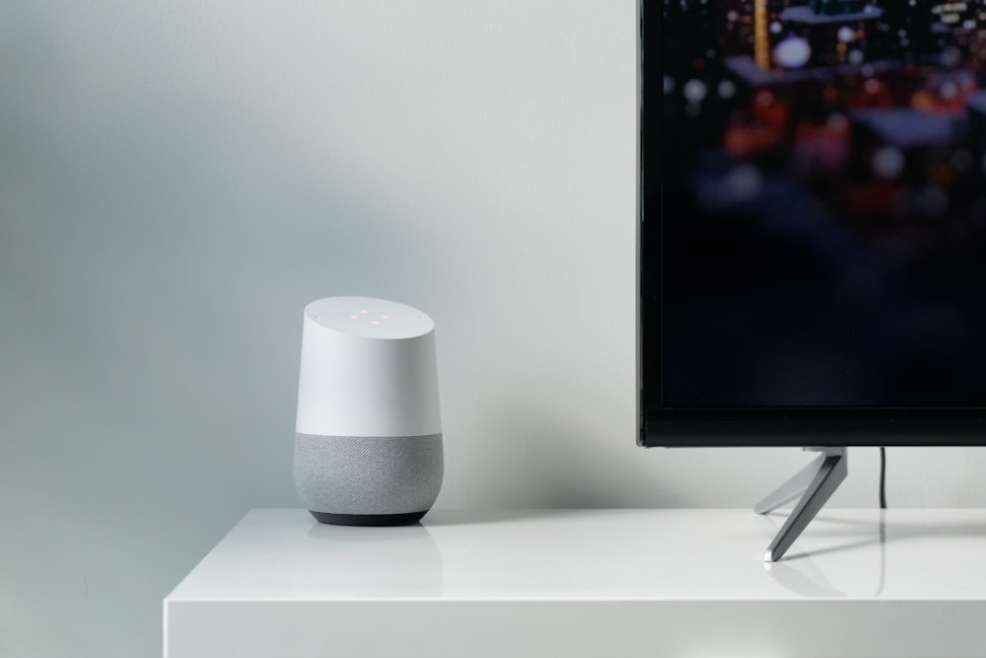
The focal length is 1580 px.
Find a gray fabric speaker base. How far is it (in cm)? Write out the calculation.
Position in the image: (367, 475)
Edges: (296, 475), (442, 475)
Size in pixels = 442 - 296 = 146 px
Physical size: about 9.3 cm
Depth = focal length * physical size / size in pixels = 1580 * 9.3 / 146 = 100.6 cm
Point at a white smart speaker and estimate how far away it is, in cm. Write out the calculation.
Position in the image: (367, 413)
Edges: (365, 297), (371, 524)
Size in pixels = sqrt((371 - 365)^2 + (524 - 297)^2) = 227 px
Physical size: about 14.5 cm
Depth = focal length * physical size / size in pixels = 1580 * 14.5 / 227 = 100.9 cm
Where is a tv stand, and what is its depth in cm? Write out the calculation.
Position in the image: (810, 499)
Edges: (763, 560), (840, 447)
Size in pixels = sqrt((840 - 763)^2 + (560 - 447)^2) = 137 px
Physical size: about 8.5 cm
Depth = focal length * physical size / size in pixels = 1580 * 8.5 / 137 = 98.0 cm
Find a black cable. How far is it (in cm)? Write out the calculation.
Position in the image: (882, 477)
Edges: (882, 446), (882, 508)
Size in pixels = 508 - 446 = 62 px
Physical size: about 4.4 cm
Depth = focal length * physical size / size in pixels = 1580 * 4.4 / 62 = 112.1 cm
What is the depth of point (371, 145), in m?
1.143
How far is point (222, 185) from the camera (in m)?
1.139
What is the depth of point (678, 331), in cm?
95.5
